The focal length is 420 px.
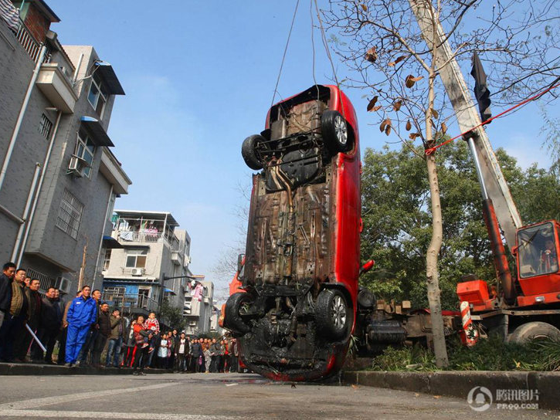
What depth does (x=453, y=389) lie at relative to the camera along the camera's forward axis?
4529mm

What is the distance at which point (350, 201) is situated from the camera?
773 centimetres

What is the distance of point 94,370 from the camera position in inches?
388

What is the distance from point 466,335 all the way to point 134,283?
37.1m

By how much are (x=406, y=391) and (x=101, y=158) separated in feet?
60.2

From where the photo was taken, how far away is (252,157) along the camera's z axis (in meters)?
8.59

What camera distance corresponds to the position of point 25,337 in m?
9.08

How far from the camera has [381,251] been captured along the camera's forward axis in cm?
1939

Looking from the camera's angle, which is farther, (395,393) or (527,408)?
(395,393)

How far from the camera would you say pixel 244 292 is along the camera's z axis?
8071mm

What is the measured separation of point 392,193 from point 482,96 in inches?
516

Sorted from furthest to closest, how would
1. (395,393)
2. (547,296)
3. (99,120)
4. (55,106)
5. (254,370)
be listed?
(99,120)
(55,106)
(547,296)
(254,370)
(395,393)

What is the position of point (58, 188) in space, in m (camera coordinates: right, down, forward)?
(-8.24, -0.79, 15.76)

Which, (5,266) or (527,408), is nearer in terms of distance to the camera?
(527,408)

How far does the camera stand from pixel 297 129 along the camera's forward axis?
8.81 m

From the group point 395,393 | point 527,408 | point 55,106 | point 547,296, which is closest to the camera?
point 527,408

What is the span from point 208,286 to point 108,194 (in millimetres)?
56145

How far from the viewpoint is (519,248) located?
920cm

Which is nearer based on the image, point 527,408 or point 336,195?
point 527,408

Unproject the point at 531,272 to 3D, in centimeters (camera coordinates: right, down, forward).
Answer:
(527, 132, 889)

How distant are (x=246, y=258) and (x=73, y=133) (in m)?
11.9

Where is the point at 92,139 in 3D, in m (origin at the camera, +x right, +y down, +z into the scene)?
(-8.28, -3.12, 18.71)

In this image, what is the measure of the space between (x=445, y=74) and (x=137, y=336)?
1172cm
